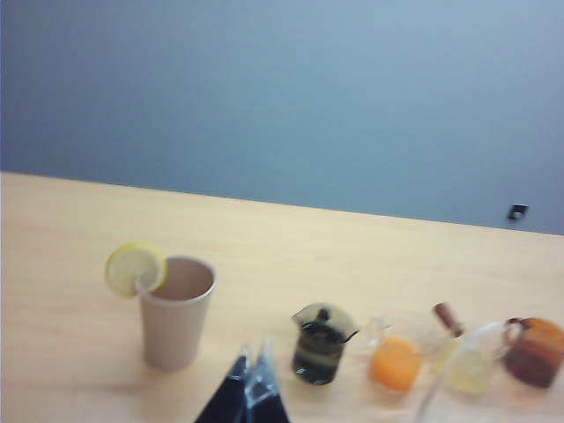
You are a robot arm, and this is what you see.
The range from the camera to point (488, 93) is 1731 millimetres.
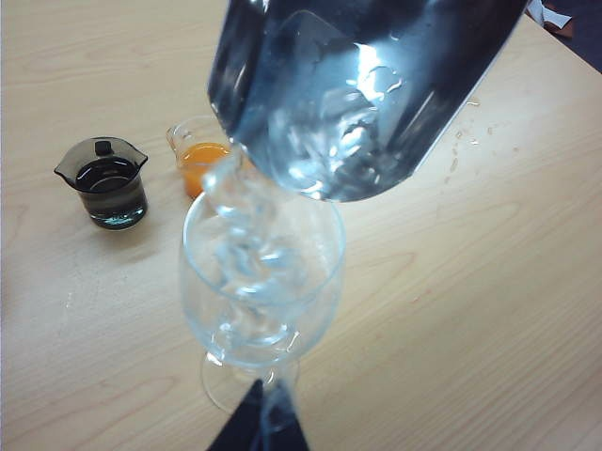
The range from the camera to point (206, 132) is 411 millimetres.
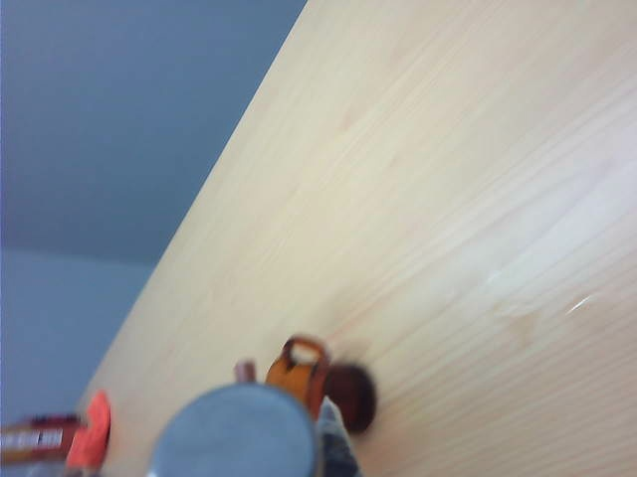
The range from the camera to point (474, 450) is 253 millimetres.
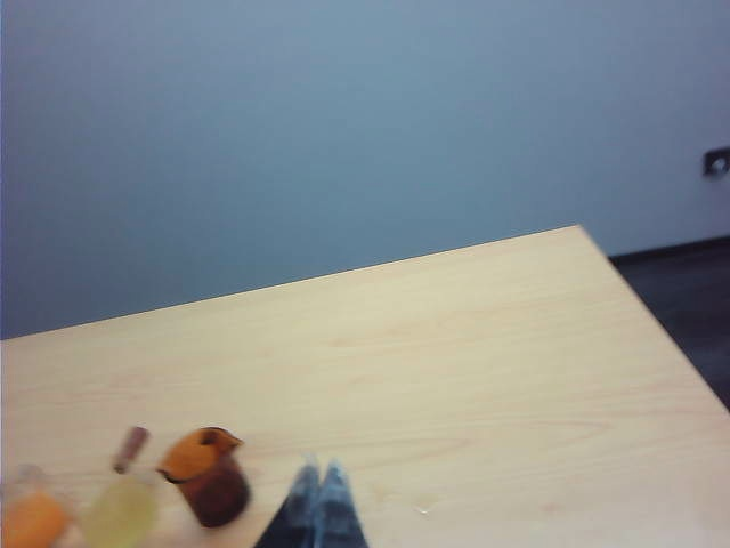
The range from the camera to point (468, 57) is 1545 millimetres.
